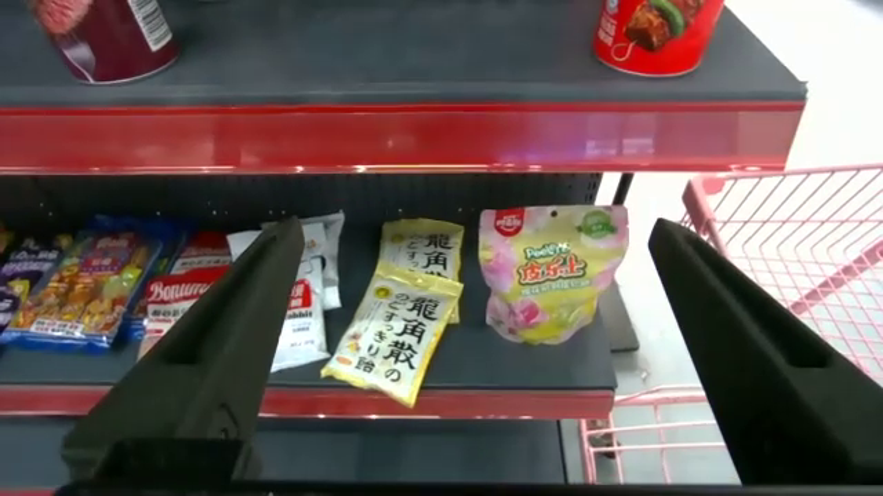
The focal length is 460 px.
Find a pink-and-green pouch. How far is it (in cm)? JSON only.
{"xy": [553, 269], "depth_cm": 53.6}
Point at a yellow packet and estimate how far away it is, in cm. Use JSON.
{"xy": [393, 324], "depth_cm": 61.6}
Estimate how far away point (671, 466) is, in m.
0.970
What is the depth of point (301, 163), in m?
0.279
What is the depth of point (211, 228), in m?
0.786
